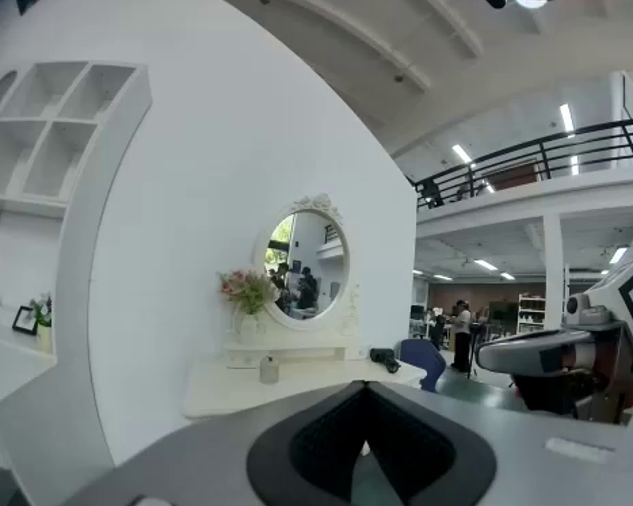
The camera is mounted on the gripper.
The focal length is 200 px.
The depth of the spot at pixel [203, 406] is 46 cm.
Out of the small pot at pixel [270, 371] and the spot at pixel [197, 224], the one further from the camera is the spot at pixel [197, 224].
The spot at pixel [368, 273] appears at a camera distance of 122 cm.
